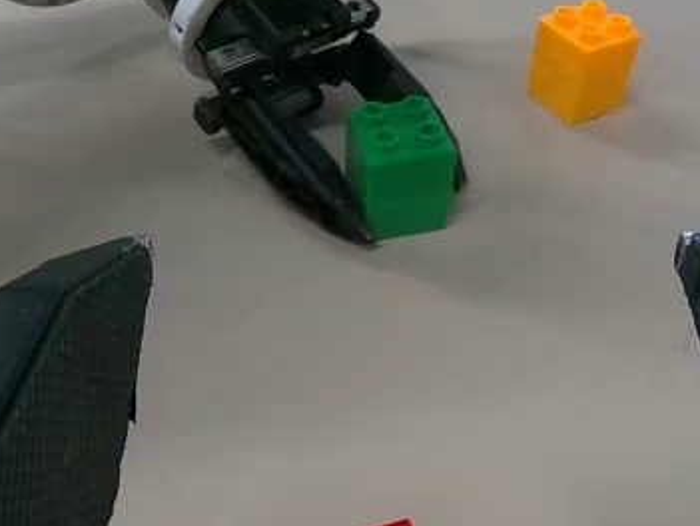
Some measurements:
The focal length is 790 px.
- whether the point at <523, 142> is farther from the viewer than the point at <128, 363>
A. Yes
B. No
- A. Yes
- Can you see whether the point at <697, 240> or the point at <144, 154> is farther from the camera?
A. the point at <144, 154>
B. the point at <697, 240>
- A. the point at <144, 154>
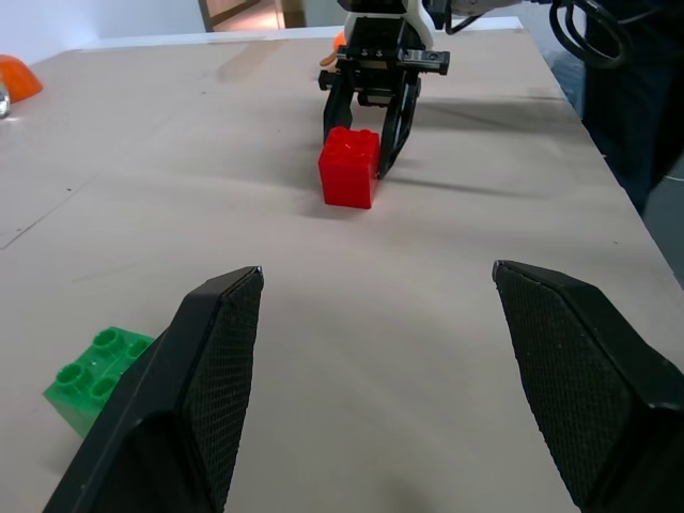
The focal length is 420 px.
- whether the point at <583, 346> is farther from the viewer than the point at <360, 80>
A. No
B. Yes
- A. No
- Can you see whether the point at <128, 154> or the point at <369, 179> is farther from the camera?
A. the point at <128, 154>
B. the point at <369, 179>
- A. the point at <128, 154>
